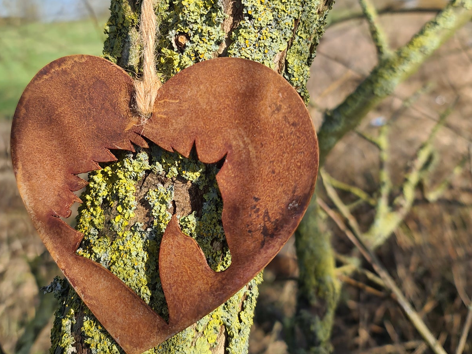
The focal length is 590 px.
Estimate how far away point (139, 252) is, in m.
0.202
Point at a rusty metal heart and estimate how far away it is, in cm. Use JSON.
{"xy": [176, 123], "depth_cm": 19.8}
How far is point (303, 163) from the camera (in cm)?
19.0
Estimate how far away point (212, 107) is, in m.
0.195
